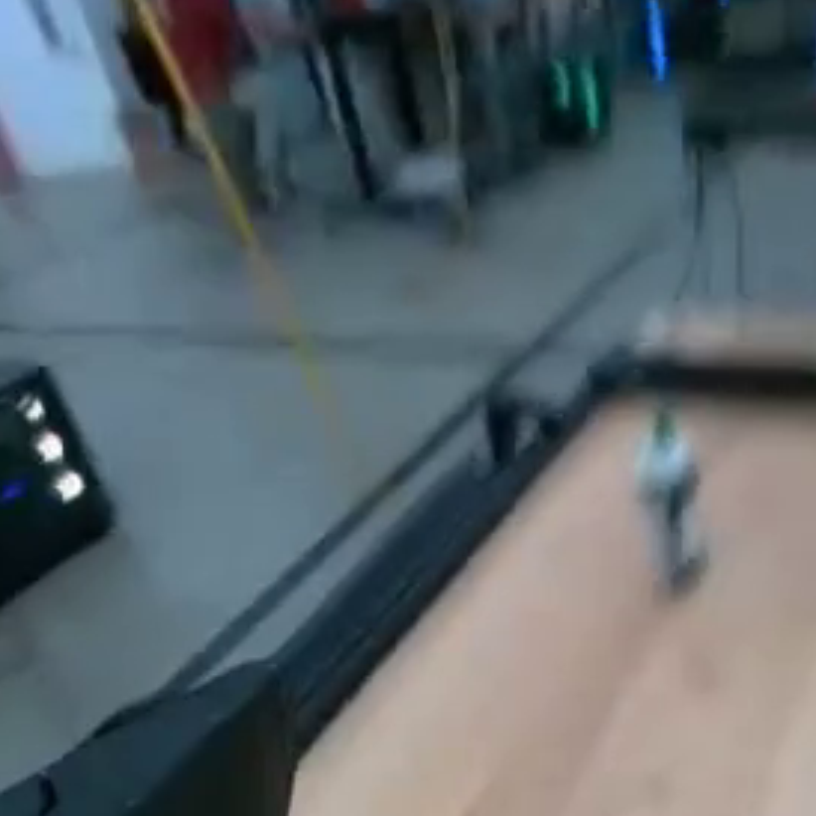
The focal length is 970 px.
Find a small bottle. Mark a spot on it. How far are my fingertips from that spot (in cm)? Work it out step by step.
Where the fingertips would meet: pixel (613, 675), depth ≈ 11.0 cm
Small bottle: pixel (665, 466), depth ≈ 59.0 cm
Forward = object depth - fingertip depth = 59.0 - 11.0 = 48.0 cm
Right of the fingertips ≈ 7.6 cm
Down from the fingertips ≈ -4.4 cm
Straight-line distance = √(forward² + right² + down²) = √(48.0² + 7.6² + (-4.4)²) = 48.8 cm
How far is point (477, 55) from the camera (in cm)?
415.8
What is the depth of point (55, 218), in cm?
527.0
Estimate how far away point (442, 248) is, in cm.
400.4
